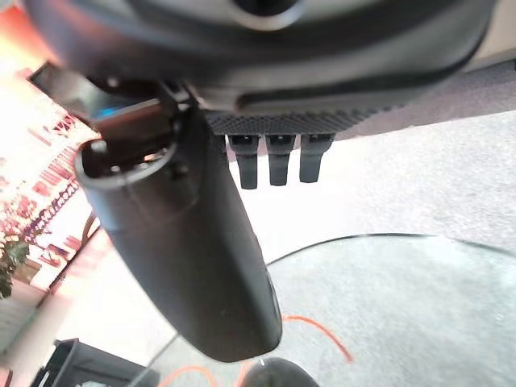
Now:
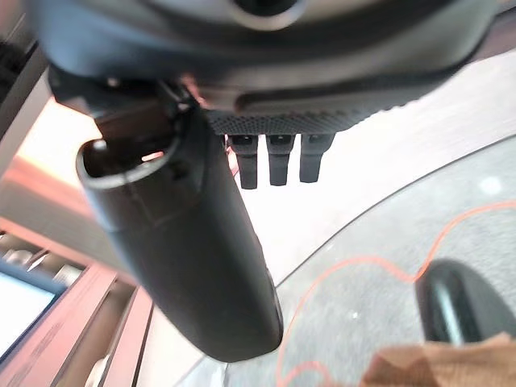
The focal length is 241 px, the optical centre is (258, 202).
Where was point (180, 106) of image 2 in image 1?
on the gripper
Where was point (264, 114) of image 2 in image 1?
on the gripper
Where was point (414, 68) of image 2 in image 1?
on the gripper
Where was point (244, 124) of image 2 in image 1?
on the gripper
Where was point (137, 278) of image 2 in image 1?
on the gripper
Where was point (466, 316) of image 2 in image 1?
out of view
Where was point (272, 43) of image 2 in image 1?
on the gripper
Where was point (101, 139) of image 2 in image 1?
on the gripper
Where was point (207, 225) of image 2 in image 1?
on the gripper
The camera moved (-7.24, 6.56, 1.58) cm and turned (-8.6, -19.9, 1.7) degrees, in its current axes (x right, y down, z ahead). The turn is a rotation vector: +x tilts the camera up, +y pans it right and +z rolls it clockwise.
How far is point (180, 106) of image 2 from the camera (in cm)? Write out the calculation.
In image 1: it moves with the camera, so can't triangulate
Depth by eye ≈ 5.6 cm
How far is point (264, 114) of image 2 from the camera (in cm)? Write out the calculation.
In image 1: it moves with the camera, so can't triangulate
Depth by eye ≈ 6.7 cm
